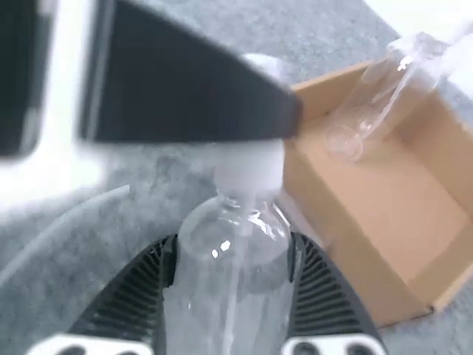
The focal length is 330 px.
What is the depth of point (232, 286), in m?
0.128
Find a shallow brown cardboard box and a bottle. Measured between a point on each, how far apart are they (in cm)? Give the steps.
Shallow brown cardboard box: pixel (393, 214), depth ~ 26.2 cm
Bottle: pixel (227, 299), depth ~ 12.9 cm
Difference in the image plane ~ 12.5 cm
Depth difference = 26.2 - 12.9 = 13.3 cm
Total distance = sqrt(difference in the image plane**2 + depth difference**2) = sqrt(12.5**2 + 13.3**2) = 18.3 cm
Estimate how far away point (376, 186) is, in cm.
27.1
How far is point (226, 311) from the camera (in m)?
0.131
